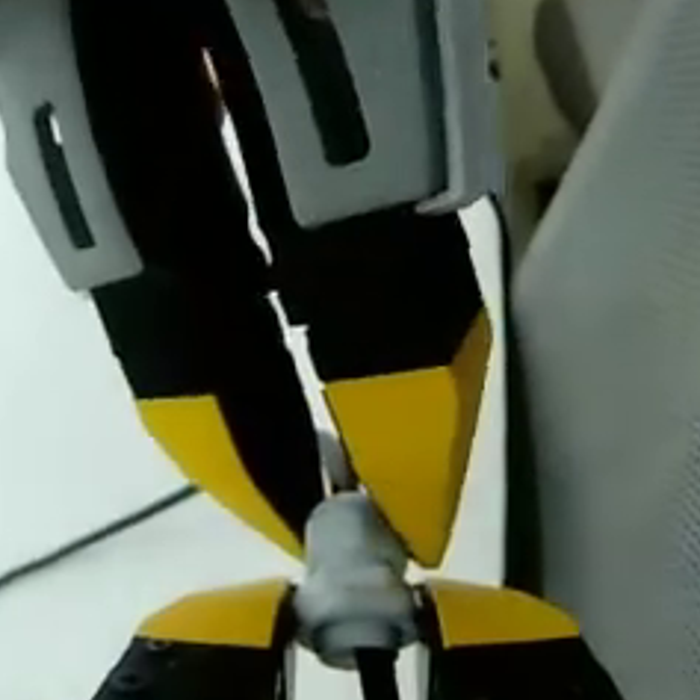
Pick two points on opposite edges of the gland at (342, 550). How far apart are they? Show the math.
Physical span ≈ 1.8 cm
Opposite edges: (305, 550), (406, 550)
Apparent span = 406 - 305 = 101 px
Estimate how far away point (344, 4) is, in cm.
6.6
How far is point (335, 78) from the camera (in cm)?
7.3
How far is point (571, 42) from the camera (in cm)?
82.1
